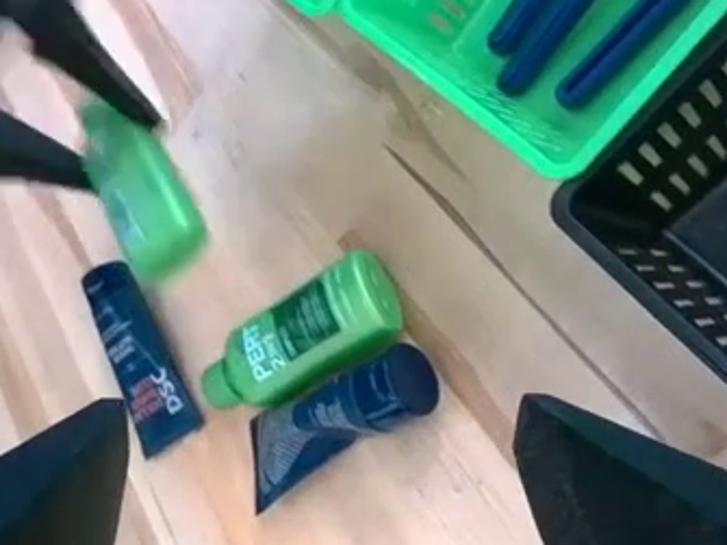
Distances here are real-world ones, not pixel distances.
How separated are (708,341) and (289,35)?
9.61 inches

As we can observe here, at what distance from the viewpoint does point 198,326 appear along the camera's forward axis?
35.6cm

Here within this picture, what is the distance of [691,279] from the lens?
0.726ft

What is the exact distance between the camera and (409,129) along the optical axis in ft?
1.00

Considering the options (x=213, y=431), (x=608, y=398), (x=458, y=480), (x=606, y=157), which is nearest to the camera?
(x=606, y=157)

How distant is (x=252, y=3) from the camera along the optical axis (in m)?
0.37

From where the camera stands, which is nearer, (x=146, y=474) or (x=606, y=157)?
(x=606, y=157)

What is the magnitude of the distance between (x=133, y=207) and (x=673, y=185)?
201 mm

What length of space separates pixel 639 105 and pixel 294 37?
0.20 m

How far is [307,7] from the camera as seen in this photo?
26.5cm

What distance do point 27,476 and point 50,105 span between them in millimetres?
452

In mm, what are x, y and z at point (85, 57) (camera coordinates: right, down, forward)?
(-110, -85, 271)

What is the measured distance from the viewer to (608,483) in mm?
87

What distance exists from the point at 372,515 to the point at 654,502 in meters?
0.22

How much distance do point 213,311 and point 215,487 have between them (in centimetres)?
8.7

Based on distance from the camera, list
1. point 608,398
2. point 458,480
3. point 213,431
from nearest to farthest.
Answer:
point 608,398, point 458,480, point 213,431

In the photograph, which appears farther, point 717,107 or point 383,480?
point 383,480

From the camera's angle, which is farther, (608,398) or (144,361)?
(144,361)

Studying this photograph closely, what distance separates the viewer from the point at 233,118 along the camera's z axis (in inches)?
14.30

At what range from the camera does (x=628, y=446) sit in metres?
0.09

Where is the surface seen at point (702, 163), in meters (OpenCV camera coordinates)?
(0.098, -0.032, 0.225)

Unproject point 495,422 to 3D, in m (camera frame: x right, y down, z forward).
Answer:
(0.047, 0.055, 0.264)

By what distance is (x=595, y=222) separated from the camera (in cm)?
21.0
